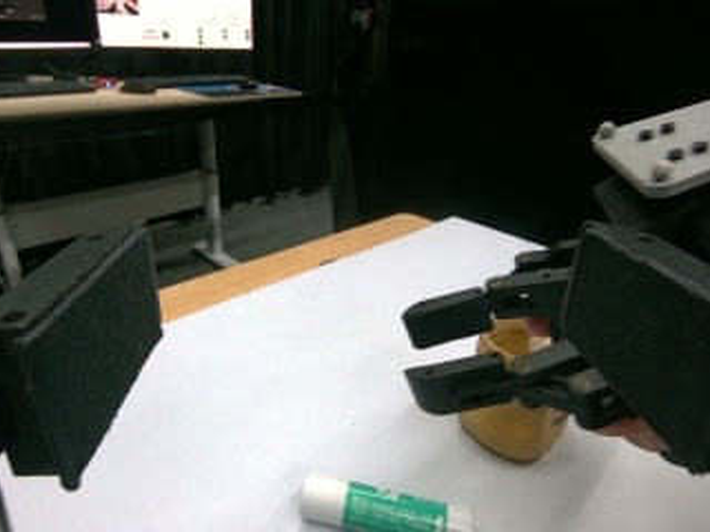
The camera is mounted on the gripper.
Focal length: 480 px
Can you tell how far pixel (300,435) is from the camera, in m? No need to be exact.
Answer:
0.3
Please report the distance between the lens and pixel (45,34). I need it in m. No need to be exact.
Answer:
1.3
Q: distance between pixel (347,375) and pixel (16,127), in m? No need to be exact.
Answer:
0.9
